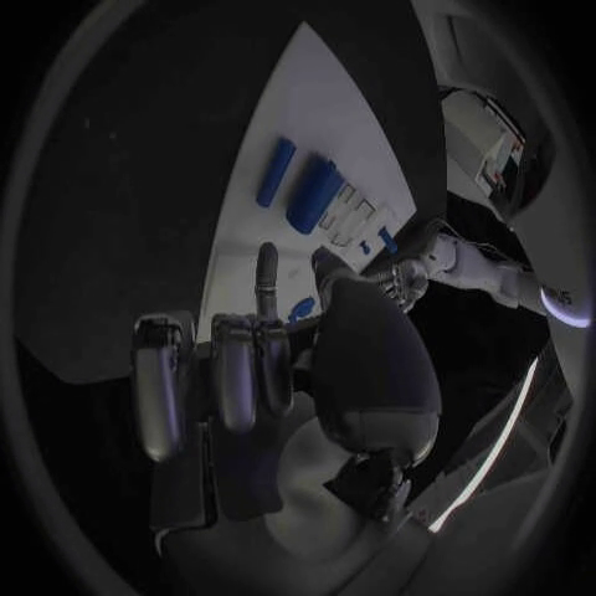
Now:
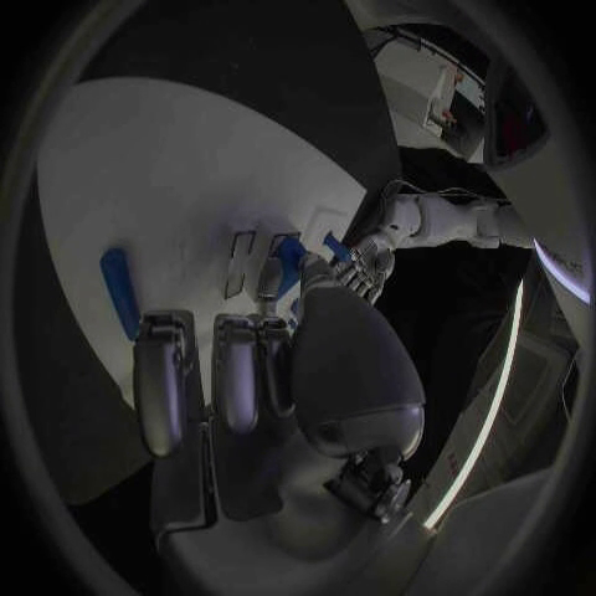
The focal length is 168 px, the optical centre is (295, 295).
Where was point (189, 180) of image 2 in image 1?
[338, 146]
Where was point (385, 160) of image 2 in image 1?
[436, 197]
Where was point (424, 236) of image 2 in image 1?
[455, 275]
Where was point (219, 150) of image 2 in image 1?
[357, 140]
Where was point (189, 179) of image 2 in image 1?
[338, 145]
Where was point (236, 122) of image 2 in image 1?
[370, 129]
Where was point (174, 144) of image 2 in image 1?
[341, 121]
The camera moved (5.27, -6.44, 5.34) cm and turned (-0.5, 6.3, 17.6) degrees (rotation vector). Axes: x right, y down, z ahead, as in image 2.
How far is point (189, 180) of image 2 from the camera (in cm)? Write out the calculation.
Same point in image 1: (338, 146)
Lens distortion: too large to triangulate
Estimated depth ≈ 8.0 cm
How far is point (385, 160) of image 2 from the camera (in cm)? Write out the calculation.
Same point in image 1: (436, 197)
Lens distortion: too large to triangulate
Estimated depth ≈ 30.1 cm
